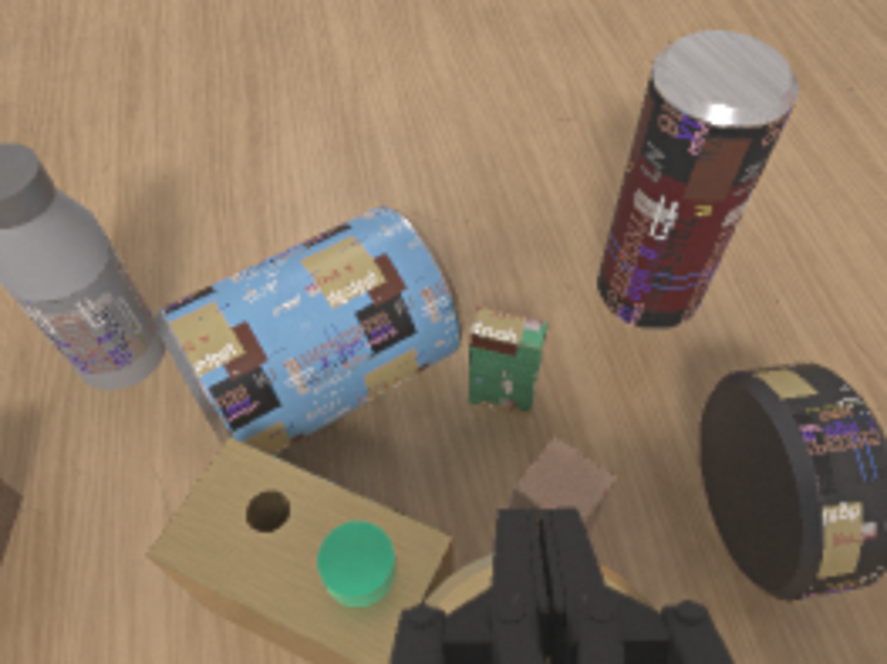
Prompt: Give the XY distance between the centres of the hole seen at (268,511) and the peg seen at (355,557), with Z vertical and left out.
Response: Around 1.4 inches.

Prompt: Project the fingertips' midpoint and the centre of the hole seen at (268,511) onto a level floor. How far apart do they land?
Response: Around 3.4 inches.

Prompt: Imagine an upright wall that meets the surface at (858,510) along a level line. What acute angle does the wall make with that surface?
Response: Around 52°.

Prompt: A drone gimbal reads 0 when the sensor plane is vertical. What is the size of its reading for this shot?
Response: Around 56°.

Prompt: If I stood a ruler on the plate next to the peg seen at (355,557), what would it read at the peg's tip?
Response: Around 0.5 inches.

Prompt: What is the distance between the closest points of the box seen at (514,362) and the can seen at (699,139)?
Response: Around 2.3 inches.

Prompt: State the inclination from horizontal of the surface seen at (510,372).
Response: Around 90°.

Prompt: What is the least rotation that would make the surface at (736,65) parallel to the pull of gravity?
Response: Around 90°.

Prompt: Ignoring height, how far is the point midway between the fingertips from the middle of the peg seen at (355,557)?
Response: Around 2.0 inches.

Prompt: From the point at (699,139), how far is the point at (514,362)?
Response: Around 4.3 inches.

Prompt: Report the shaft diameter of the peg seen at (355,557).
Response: Around 0.9 inches.

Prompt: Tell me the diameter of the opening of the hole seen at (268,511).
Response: Around 0.6 inches.

